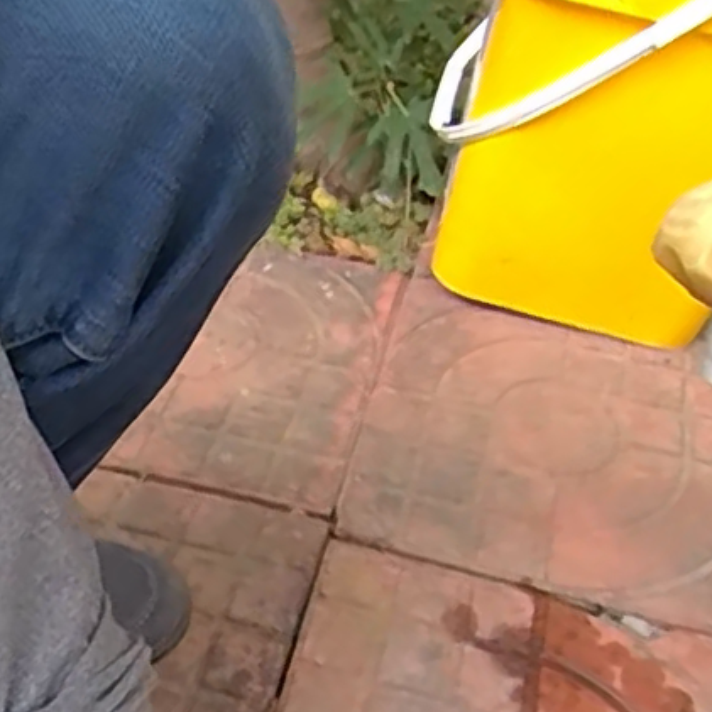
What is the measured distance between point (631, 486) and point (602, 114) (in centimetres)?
26.9

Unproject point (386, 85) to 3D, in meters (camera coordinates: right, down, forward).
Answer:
(0.028, -0.259, 0.923)

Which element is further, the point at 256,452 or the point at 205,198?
the point at 256,452

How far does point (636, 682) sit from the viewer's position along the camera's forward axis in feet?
1.95

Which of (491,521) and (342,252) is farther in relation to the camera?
(342,252)

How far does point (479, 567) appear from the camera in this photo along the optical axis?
2.091ft

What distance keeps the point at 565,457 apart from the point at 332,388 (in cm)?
19.0

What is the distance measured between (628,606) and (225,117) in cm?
48.0

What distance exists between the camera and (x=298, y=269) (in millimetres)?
867

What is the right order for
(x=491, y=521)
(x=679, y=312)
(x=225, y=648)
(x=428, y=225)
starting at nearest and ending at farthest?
(x=225, y=648) → (x=491, y=521) → (x=679, y=312) → (x=428, y=225)

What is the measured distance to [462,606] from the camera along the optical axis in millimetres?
618

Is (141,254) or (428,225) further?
(428,225)

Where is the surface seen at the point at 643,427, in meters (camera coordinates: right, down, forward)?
(0.226, 0.057, 0.753)

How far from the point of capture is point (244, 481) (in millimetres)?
683

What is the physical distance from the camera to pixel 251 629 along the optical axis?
59.5cm

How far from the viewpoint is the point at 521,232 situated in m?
0.77

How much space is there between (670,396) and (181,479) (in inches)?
15.71

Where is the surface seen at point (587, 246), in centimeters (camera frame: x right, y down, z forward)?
(17.9, -8.5, 74.9)

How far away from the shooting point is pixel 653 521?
0.68 m

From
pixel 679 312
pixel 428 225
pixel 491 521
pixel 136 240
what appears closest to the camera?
pixel 136 240

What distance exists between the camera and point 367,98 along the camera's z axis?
3.072 ft

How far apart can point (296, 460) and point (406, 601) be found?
0.14 m

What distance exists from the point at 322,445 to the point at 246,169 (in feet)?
1.45
